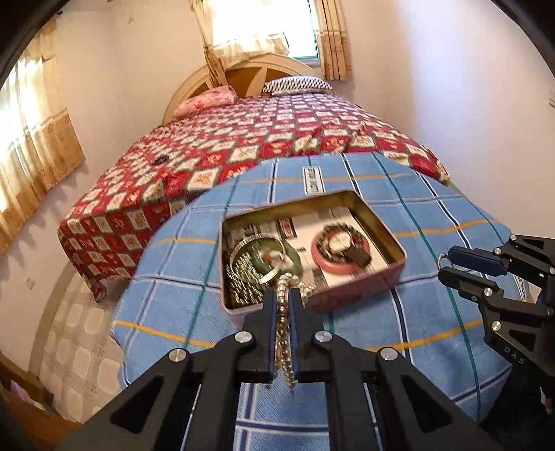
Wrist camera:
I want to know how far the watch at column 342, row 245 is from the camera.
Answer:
About 26.4 cm
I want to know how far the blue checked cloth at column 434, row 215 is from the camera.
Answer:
About 28.9 cm
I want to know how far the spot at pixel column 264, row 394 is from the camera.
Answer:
About 16.0 cm
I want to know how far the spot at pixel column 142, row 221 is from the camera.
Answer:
About 58.3 cm
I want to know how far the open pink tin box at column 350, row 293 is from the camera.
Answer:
About 20.5 cm
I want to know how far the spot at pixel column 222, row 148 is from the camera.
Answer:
About 62.2 cm
